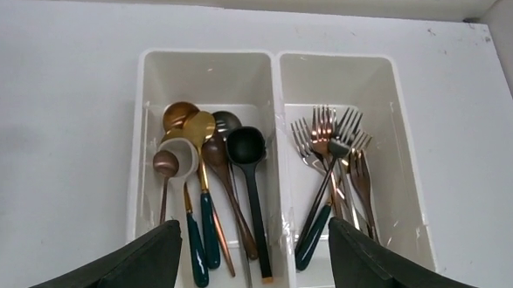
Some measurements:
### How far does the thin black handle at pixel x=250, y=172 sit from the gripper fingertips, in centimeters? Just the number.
24.2

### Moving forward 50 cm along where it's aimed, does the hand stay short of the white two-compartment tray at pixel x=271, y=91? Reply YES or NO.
NO

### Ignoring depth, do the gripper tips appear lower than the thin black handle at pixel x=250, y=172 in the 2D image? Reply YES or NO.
YES

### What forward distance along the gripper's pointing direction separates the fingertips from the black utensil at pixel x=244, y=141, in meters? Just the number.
0.211

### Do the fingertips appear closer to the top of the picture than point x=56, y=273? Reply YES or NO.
YES

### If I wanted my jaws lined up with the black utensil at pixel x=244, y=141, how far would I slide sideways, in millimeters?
left by 19

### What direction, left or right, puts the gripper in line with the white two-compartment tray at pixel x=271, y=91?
right

